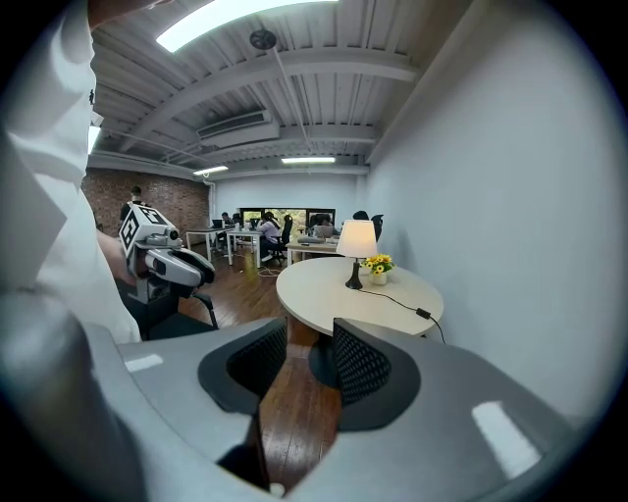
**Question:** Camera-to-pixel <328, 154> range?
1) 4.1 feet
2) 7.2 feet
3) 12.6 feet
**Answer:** 3) 12.6 feet

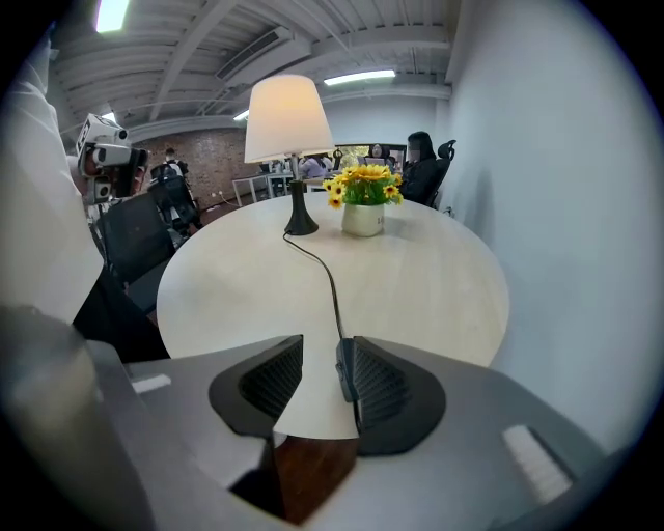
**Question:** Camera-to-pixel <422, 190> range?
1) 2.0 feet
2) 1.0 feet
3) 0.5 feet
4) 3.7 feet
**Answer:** 4) 3.7 feet

